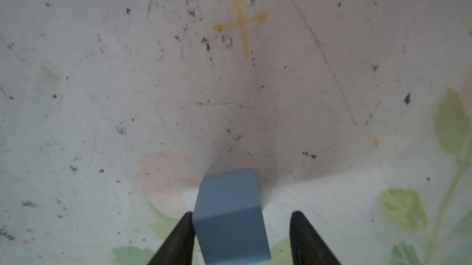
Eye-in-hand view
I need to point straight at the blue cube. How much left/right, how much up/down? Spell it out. left: one centimetre / up: one centimetre
